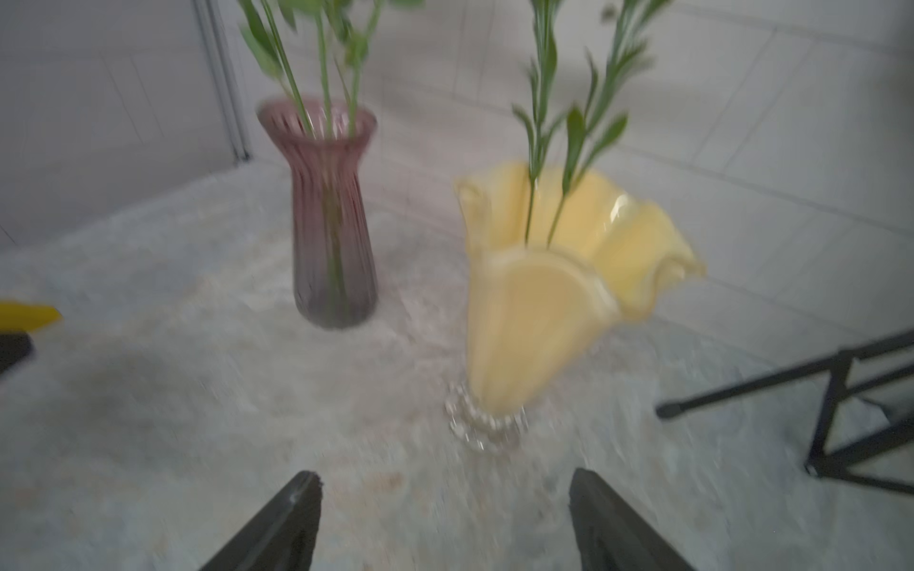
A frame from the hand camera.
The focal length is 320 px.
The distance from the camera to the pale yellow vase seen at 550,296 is 16.9 centimetres.
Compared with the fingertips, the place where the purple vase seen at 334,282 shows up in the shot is higher.
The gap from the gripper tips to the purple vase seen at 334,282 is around 32.4 centimetres.
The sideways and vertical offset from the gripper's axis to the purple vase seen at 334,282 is 13.7 centimetres left and 7.0 centimetres down.
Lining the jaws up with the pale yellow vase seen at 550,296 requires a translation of 5.3 centimetres right and 1.2 centimetres up.
